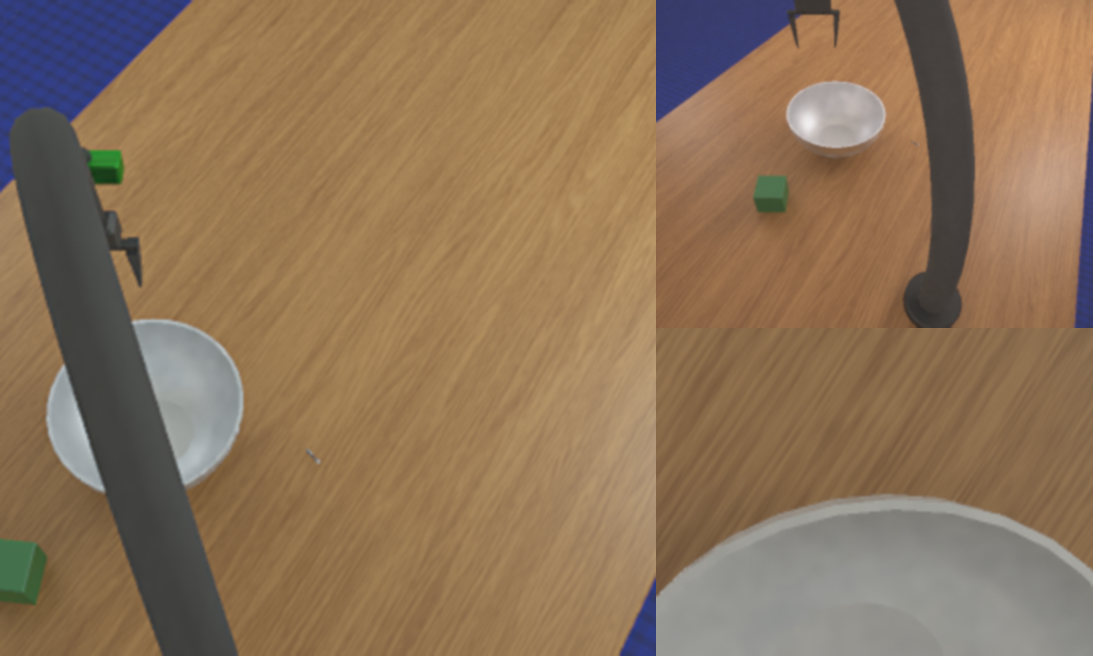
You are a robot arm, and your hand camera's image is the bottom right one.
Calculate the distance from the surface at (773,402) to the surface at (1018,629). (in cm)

I'd say 13.6 centimetres.

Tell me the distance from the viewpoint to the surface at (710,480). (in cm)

It's about 26.7 centimetres away.

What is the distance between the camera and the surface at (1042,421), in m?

That's 0.281 metres.

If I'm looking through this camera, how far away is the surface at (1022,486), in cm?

That's 28.5 centimetres.

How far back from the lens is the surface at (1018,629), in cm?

It's roughly 27.4 centimetres from the lens.

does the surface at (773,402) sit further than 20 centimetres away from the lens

Yes.

